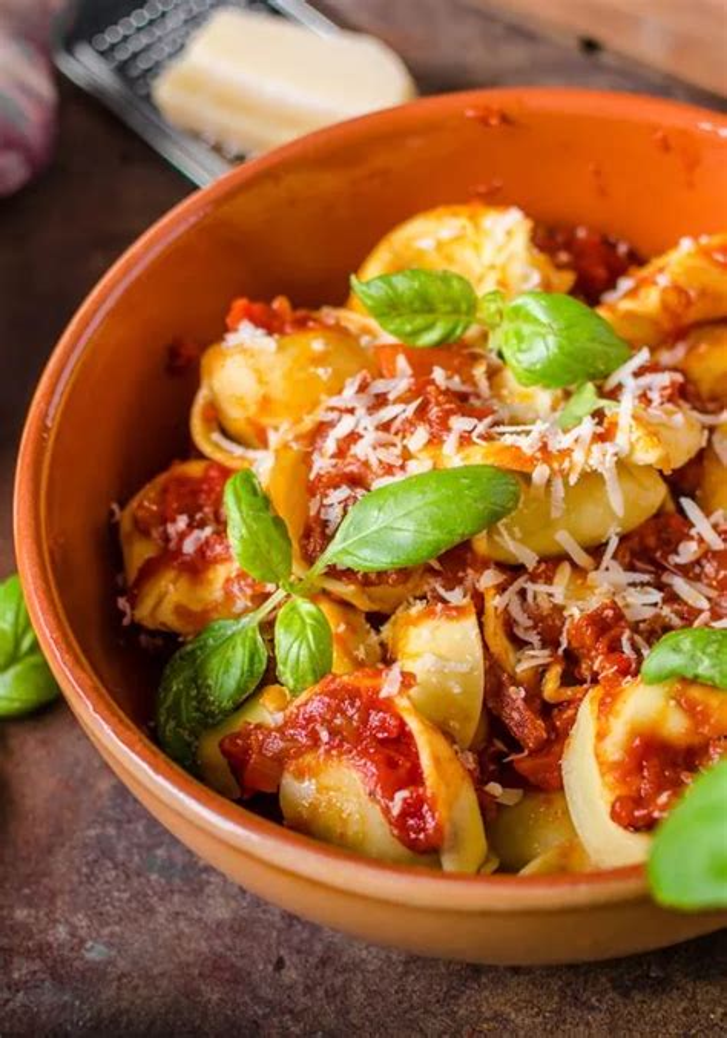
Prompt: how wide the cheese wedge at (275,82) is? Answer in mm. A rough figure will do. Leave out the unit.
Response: 33

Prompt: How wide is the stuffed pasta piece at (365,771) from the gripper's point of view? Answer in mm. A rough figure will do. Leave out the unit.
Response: 32

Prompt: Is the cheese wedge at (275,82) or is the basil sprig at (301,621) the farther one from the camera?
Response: cheese wedge

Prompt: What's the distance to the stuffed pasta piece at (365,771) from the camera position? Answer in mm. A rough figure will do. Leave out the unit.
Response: 389

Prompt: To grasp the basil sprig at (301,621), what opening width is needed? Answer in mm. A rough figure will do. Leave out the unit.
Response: 38

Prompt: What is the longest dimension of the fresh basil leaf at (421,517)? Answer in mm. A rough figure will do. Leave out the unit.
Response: 39

